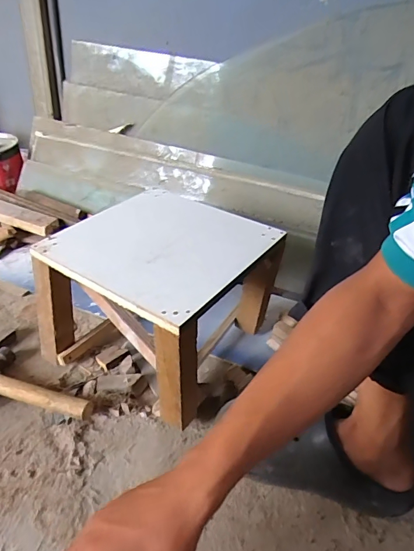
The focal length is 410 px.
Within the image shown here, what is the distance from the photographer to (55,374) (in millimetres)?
682

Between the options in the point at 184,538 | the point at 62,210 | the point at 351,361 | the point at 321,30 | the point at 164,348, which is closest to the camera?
the point at 184,538

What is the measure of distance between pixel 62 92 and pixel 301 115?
2.050 ft

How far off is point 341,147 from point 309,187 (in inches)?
4.00

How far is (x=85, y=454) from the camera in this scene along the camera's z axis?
1.891ft

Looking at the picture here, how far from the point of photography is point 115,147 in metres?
1.01

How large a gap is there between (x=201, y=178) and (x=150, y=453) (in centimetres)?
61.1

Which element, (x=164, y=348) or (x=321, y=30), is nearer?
(x=164, y=348)

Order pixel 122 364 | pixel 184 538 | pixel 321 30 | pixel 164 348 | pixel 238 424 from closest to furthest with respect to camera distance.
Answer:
pixel 184 538, pixel 238 424, pixel 164 348, pixel 122 364, pixel 321 30

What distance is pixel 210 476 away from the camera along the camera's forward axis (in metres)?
0.30

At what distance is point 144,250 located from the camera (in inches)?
23.30

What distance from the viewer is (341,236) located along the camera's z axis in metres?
0.47

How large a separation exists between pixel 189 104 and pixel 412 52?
458 millimetres

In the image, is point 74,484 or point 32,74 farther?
point 32,74

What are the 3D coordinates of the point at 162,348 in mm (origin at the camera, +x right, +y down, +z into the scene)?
(-55, 91, 514)

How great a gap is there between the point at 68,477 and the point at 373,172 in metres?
0.54

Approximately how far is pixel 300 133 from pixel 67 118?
65.9 centimetres

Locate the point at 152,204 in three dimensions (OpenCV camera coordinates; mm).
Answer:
(-96, -124, 717)

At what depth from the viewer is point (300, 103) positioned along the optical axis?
866mm

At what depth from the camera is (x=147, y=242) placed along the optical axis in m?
0.60

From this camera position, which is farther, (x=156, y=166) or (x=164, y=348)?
(x=156, y=166)

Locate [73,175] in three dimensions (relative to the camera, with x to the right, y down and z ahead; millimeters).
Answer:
(-331, -249, 1016)

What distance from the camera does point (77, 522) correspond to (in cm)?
50.6
